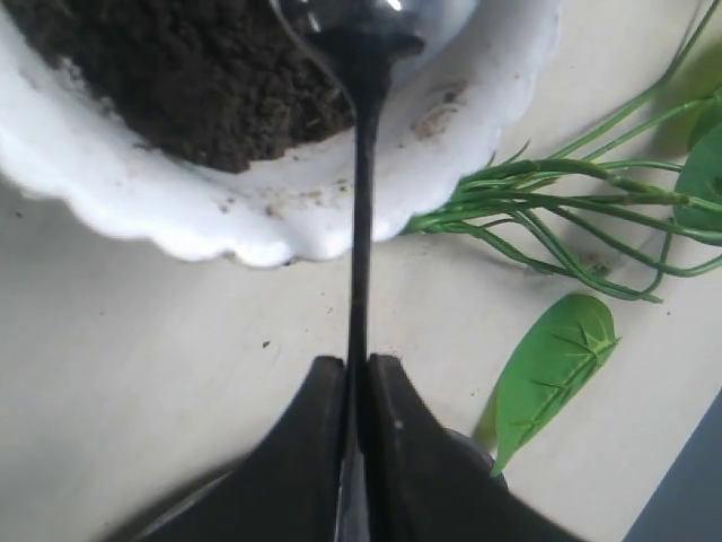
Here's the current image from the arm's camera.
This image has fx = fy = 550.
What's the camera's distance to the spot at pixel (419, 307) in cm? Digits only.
25.1
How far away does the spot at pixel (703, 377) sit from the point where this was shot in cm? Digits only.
42.1
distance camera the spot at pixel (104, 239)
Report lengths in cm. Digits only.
17.3
